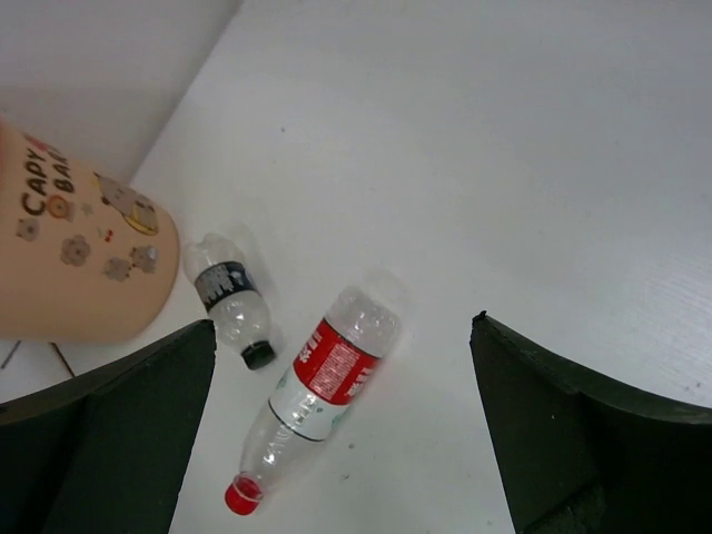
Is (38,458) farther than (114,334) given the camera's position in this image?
No

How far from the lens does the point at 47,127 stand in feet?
1.91

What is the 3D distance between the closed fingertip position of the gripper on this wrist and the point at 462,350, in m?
0.25

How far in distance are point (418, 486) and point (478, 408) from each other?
0.267ft

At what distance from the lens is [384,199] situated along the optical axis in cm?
44.8

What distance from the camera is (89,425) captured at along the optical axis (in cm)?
8.0

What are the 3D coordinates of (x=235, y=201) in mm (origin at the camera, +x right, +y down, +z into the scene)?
(-154, -86, 551)

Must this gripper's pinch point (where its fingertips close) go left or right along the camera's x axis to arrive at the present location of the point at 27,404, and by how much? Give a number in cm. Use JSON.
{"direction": "left", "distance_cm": 5.6}

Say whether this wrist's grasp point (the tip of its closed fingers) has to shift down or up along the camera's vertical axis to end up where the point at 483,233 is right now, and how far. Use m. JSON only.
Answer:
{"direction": "up", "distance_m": 0.052}

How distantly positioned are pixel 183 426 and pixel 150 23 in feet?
2.20

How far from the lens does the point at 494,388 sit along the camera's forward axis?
123 millimetres

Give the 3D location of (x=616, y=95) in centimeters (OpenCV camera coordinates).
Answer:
(22.0, -14.9, 36.9)

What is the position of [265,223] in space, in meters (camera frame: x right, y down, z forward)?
(-0.109, -0.055, 0.516)

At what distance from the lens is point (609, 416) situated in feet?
0.22

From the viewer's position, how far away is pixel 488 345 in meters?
0.13

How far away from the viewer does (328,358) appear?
0.36 m

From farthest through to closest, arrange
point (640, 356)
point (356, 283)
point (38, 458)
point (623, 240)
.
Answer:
point (356, 283)
point (623, 240)
point (640, 356)
point (38, 458)

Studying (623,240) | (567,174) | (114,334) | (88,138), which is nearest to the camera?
(623,240)

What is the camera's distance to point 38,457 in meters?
0.07

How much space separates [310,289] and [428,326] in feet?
0.44

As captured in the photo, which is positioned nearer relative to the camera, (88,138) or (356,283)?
(356,283)

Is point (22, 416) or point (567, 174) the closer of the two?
point (22, 416)

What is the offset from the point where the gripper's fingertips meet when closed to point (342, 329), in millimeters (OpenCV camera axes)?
(-8, 30, 213)

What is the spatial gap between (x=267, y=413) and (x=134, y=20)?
0.56 meters

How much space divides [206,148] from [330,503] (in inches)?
18.60

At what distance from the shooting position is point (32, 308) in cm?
43.7

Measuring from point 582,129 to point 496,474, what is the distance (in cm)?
29.3
